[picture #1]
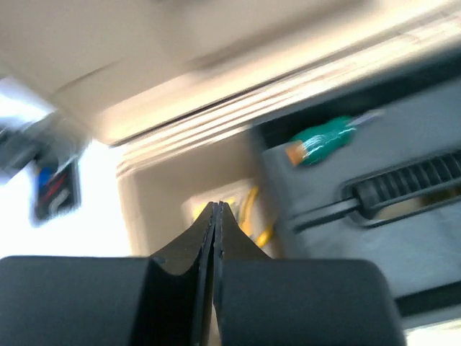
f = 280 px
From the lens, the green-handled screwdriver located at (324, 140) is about 0.275 meters away.
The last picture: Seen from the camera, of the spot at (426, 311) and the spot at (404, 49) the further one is the spot at (404, 49).
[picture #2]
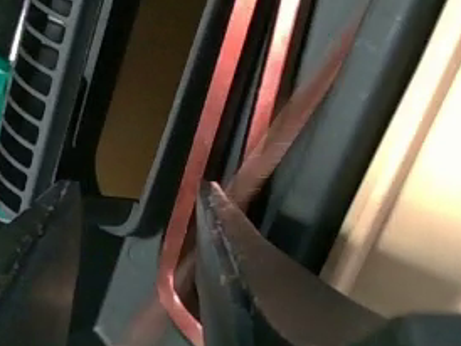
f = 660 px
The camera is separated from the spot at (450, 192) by 0.112 meters.
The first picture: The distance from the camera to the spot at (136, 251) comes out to 0.271 meters.
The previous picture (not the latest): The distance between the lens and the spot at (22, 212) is 0.541 meters.
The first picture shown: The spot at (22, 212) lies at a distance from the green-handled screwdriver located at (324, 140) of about 0.573 meters.
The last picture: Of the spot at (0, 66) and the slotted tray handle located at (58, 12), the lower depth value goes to the slotted tray handle located at (58, 12).
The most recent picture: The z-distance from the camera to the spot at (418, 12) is 0.111 meters.
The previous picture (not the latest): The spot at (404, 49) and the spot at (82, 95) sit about 0.305 meters from each other.
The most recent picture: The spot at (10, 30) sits 0.265 meters from the camera.
